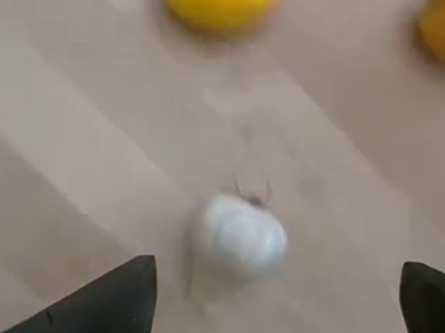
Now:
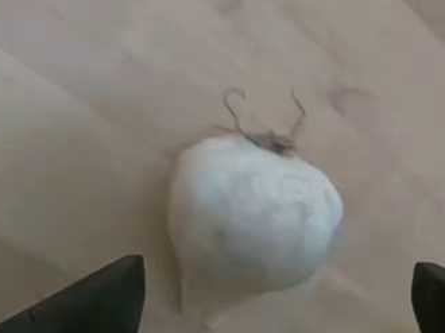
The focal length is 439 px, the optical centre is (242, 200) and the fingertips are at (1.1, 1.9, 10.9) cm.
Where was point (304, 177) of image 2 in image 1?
[265, 218]
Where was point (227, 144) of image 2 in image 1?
[227, 197]
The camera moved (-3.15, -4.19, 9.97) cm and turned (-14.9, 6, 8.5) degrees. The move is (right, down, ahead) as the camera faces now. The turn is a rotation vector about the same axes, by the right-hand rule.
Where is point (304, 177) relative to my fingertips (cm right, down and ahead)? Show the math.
Same point in image 1: (265, 218)
Lens distortion: small
With the camera's turn undone = (265, 218) rotated by (14.9, -6, -8.5) degrees = (213, 102)
Disparity in x = 213 - 304 = -91 px
Pixels from centre = 213 - 242 = -29 px
Depth = (focal length × move right - pixels from centre × move ahead) / disparity = (439 × (-3.15) - (-29) × 9.97) / (-91) = (-1382.85 - (-289.13)) / (-91) = -1093.72 / (-91) = 12.0 cm
Right of the camera = (x - centre x) × depth / focal length = (304 - 242) × 12.0 / 439 = 1.7 cm
Down from the camera = (y - centre y) × depth / focal length = (177 - 200) × 12.0 / 439 = -0.6 cm
Offset = (right, down, depth) - fingertips = (1.7, -0.6, 12.0) - (1.1, 1.9, 10.9) = (0.6, -2.5, 1.1) cm
Would closing now pinch that exact spot? no
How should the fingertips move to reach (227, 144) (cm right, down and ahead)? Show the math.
Same point in image 1: (227, 197)
Lens distortion: small
With the camera's turn undone = (227, 197) rotated by (14.9, -6, -8.5) degrees = (170, 86)
Disparity in y = 86 - 144 = -58 px
Pixels from centre = 86 - 200 = -114 px
Depth = (focal length × move down - pixels from centre × move ahead) / disparity = (439 × (-4.19) - (-114) × 9.97) / (-58) = (-1839.41 - (-1136.58)) / (-58) = -702.83 / (-58) = 12.1 cm
Right of the camera = (x - centre x) × depth / focal length = (227 - 242) × 12.1 / 439 = -0.4 cm
Down from the camera = (y - centre y) × depth / focal length = (144 - 200) × 12.1 / 439 = -1.5 cm
Offset = (right, down, depth) - fingertips = (-0.4, -1.5, 12.1) - (1.1, 1.9, 10.9) = (-1.5, -3.4, 1.2) cm
Would closing now pinch that exact spot? no
